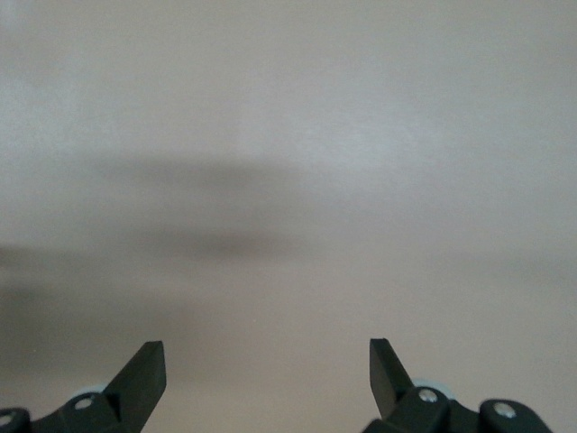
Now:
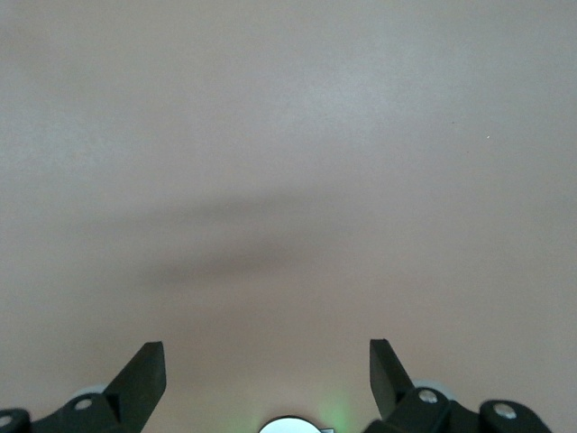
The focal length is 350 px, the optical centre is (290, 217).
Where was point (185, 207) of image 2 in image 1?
[195, 312]
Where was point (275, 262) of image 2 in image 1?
[296, 401]
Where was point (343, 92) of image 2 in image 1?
[434, 216]
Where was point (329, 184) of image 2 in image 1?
[388, 323]
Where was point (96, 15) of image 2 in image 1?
[135, 47]
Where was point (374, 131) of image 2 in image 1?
[461, 271]
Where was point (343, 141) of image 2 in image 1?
[419, 275]
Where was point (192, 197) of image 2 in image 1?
[208, 302]
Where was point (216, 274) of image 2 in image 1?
[216, 402]
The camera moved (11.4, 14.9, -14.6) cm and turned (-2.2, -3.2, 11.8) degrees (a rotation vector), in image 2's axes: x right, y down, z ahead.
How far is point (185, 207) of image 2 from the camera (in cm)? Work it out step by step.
Same point in image 1: (195, 312)
Lens distortion: small
Corrected for the turn = (195, 312) rotated by (2.2, 3.2, -11.8) degrees = (236, 312)
Disparity in y = 312 - 207 = 105 px
Pixels from centre = 312 - 217 = 95 px
Depth = (focal length × move down - pixels from centre × move ahead) / disparity = (350 × 14.9 - 95 × (-14.6)) / 105 = (5215 - (-1387)) / 105 = 6602 / 105 = 62.9 cm
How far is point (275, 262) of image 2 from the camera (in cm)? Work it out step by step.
Same point in image 1: (296, 401)
Lens distortion: small
Corrected for the turn = (296, 401) rotated by (2.2, 3.2, -11.8) degrees = (351, 378)
Disparity in y = 378 - 262 = 116 px
Pixels from centre = 378 - 217 = 161 px
Depth = (focal length × move down - pixels from centre × move ahead) / disparity = (350 × 14.9 - 161 × (-14.6)) / 116 = (5215 - (-2350.6)) / 116 = 7565.6 / 116 = 65.2 cm
